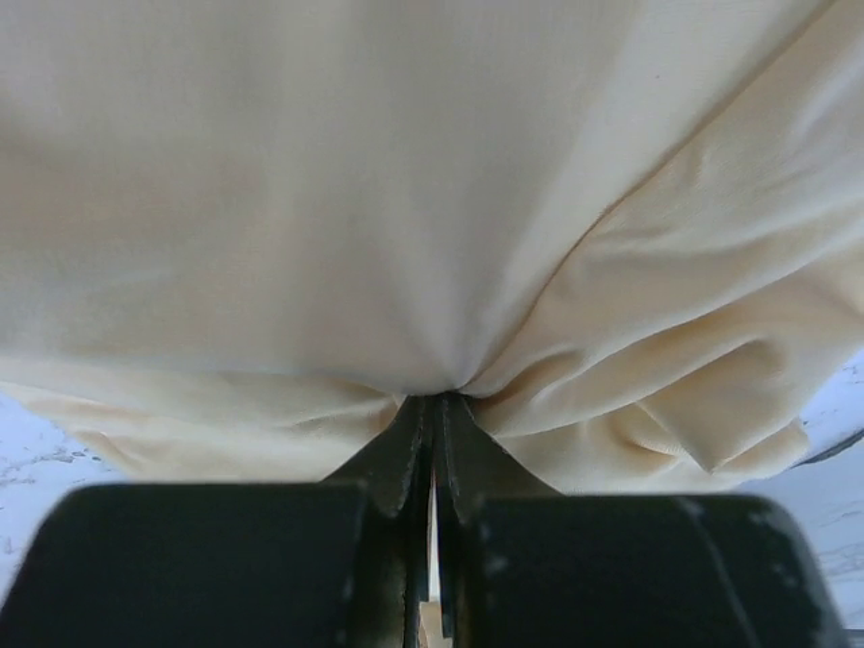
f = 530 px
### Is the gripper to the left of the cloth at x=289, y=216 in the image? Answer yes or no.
no

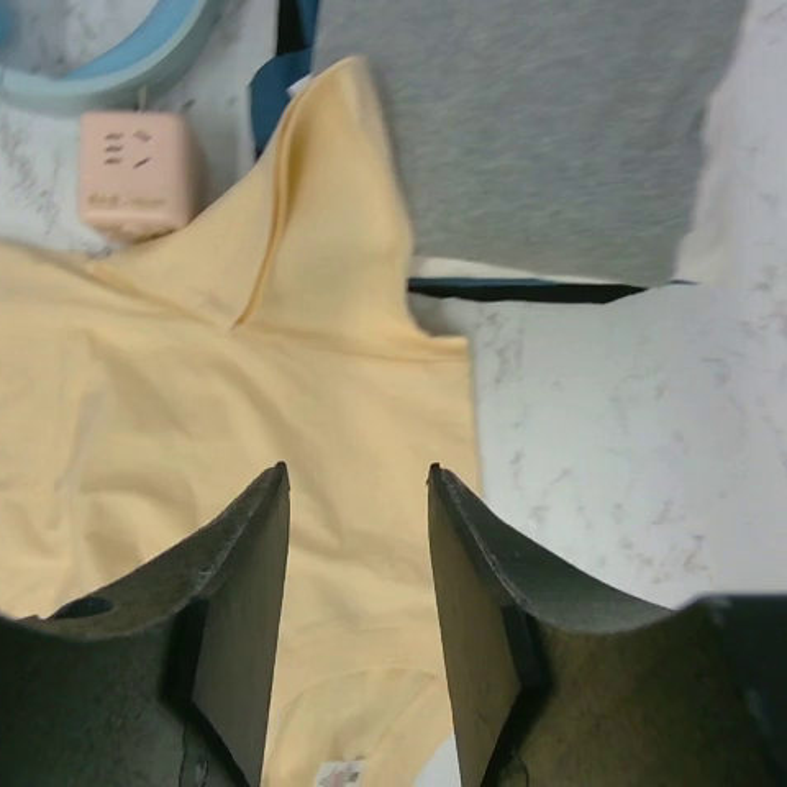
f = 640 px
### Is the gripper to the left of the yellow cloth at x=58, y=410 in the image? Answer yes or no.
no

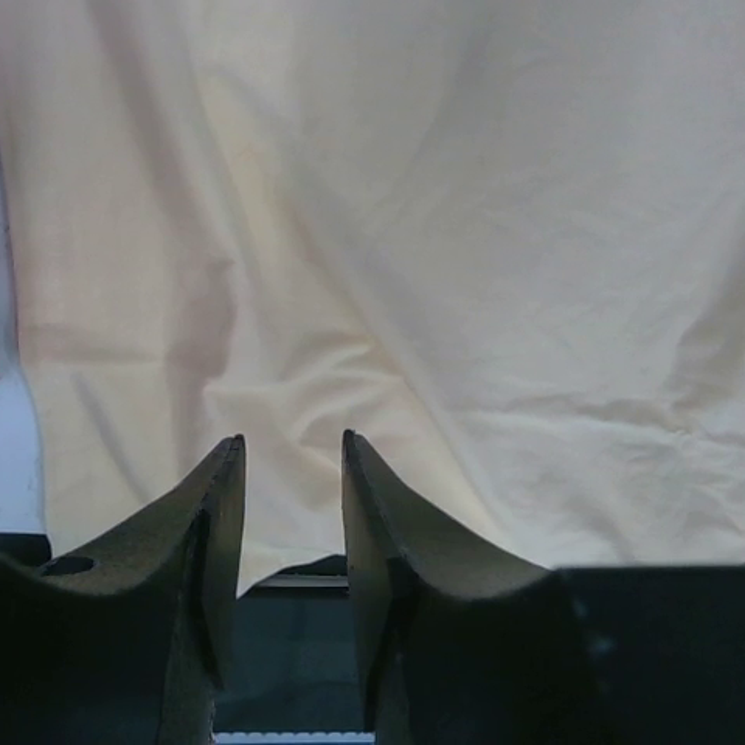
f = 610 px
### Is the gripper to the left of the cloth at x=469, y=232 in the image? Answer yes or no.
yes

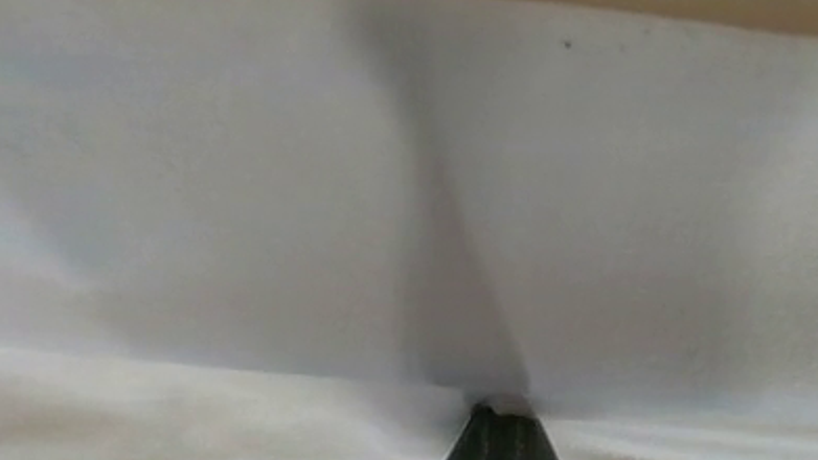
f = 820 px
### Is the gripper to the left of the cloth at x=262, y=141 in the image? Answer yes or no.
no

